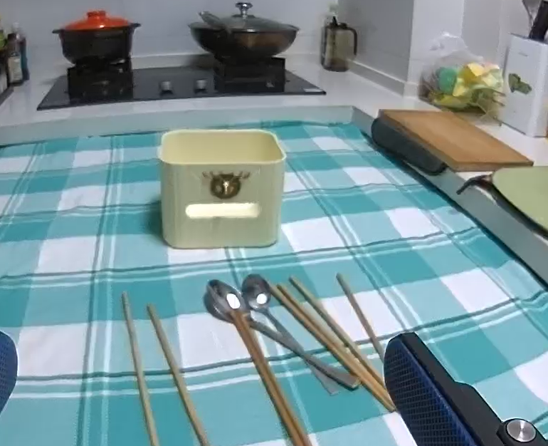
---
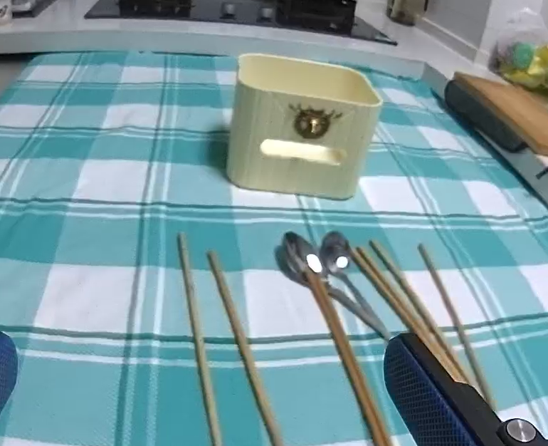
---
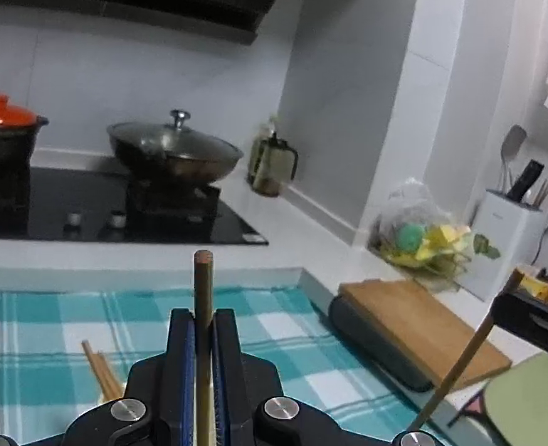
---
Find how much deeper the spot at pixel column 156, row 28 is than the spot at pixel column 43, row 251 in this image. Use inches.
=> roughly 17.1in
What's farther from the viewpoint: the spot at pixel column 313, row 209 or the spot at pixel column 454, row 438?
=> the spot at pixel column 313, row 209
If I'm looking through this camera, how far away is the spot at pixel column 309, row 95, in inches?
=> roughly 50.5in
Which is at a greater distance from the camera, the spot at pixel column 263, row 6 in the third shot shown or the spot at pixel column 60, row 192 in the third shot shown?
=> the spot at pixel column 263, row 6 in the third shot shown
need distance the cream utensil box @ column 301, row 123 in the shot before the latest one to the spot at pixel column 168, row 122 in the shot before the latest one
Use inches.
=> roughly 9.2in
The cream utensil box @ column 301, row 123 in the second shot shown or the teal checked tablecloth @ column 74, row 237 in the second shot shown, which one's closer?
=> the teal checked tablecloth
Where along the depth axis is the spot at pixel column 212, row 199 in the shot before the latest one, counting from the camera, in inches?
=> roughly 18.9in
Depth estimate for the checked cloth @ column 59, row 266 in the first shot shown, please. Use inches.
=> roughly 20.4in
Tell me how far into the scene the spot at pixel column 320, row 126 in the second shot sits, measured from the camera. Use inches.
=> roughly 18.2in
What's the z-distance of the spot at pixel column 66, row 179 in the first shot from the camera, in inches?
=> roughly 29.2in
